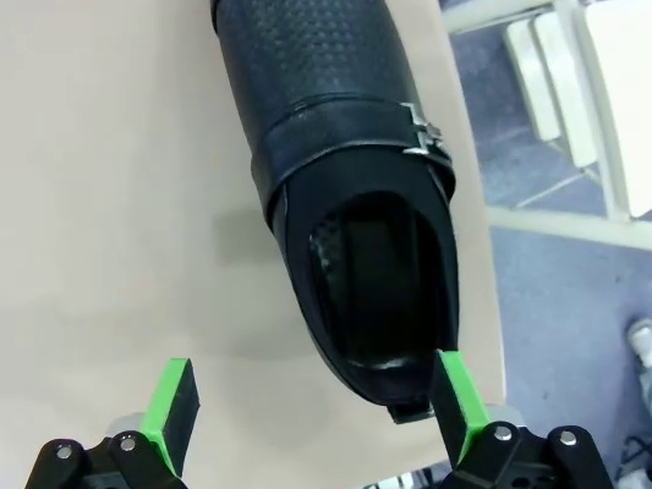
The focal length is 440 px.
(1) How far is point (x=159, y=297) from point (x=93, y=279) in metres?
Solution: 0.043m.
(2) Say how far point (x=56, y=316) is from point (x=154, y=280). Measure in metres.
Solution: 0.075m.
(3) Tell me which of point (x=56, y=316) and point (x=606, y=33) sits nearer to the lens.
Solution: Point (x=56, y=316).
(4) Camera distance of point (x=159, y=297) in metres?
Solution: 0.251m.
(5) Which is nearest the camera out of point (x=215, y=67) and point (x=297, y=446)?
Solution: Point (x=215, y=67).
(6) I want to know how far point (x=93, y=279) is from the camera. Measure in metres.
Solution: 0.242m.
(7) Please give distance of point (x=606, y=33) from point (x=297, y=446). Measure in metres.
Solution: 0.589m.
